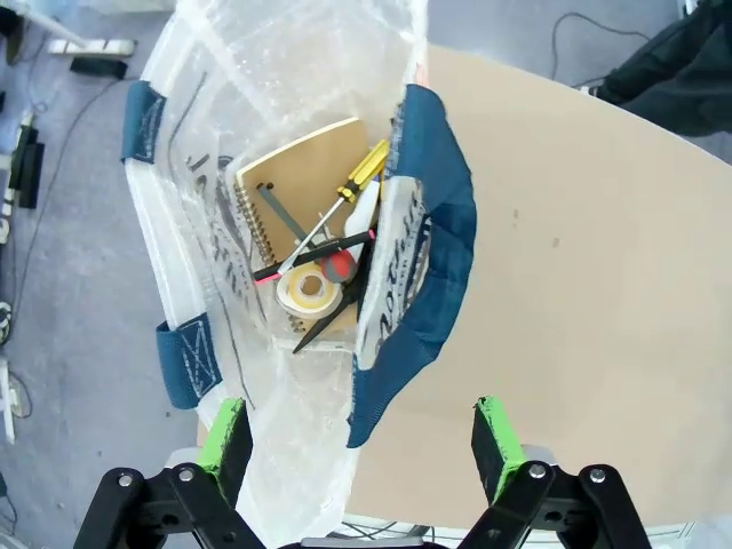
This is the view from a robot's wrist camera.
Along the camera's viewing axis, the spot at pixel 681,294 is 44.2 cm out.
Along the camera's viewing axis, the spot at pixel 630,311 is 44.8 cm out.
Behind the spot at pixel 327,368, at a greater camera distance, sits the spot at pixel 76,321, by 98.4 cm.
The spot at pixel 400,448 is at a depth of 48.2 cm.
